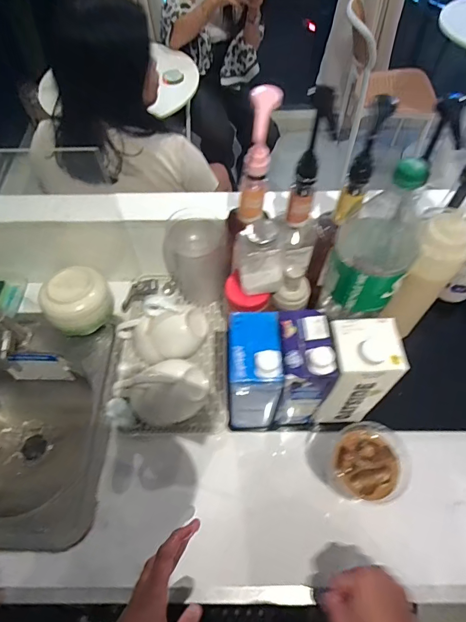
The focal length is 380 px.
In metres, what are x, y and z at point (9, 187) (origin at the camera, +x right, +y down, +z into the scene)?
(-0.561, -0.309, 0.963)

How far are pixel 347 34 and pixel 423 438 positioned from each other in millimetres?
1777

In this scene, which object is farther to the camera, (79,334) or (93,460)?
(79,334)

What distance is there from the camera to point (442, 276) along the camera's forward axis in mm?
526

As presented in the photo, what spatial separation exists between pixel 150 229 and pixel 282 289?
25.0 cm

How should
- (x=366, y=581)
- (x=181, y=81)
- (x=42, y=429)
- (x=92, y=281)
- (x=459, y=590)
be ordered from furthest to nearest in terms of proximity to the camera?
1. (x=181, y=81)
2. (x=42, y=429)
3. (x=92, y=281)
4. (x=459, y=590)
5. (x=366, y=581)

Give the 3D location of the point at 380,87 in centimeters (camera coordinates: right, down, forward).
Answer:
(67.8, -102.6, 176.1)

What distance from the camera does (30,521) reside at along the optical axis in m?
0.540

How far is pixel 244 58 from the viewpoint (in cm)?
150.4

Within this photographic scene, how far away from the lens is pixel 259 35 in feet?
4.719

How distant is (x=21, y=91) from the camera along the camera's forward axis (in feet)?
5.803

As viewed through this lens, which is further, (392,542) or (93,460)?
(93,460)

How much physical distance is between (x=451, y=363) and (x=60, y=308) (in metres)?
0.691

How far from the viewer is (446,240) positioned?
486 millimetres

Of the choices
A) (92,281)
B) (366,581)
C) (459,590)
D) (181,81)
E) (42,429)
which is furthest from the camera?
(181,81)

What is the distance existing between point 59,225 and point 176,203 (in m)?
0.210

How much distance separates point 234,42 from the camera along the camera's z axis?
4.887 feet

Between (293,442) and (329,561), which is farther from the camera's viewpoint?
(293,442)

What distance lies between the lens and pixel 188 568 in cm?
50.7

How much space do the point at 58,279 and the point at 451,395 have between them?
2.334 ft

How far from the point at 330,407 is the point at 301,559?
20.4cm

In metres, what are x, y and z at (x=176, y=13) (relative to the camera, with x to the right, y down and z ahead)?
(-0.198, -1.050, 1.354)

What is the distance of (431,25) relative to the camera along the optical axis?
6.618ft
